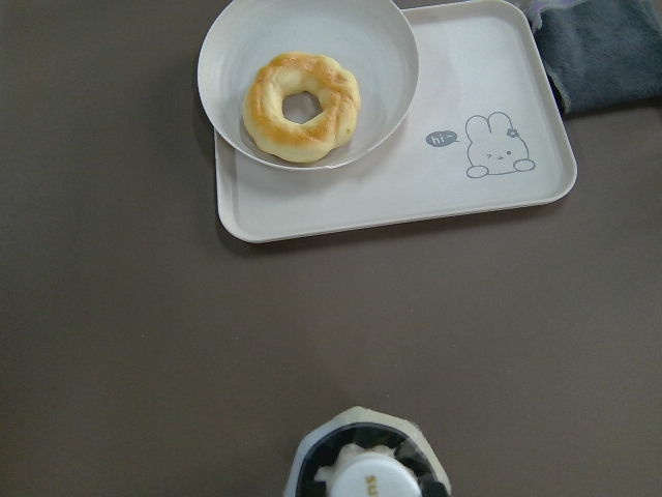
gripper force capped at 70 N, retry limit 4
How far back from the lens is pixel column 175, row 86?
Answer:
46.3 cm or so.
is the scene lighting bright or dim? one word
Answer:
dim
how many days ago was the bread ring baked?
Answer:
can't tell from the photo
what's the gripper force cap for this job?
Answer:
70 N
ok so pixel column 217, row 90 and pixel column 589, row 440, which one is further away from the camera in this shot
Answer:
Pixel column 217, row 90, by depth.
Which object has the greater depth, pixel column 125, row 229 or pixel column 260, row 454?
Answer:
That would be pixel column 125, row 229.
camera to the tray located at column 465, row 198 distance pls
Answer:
Looks like 40.9 cm.
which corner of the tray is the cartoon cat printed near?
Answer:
It's a cartoon bunny, not a cat, and it's near the tray's lower right corner.
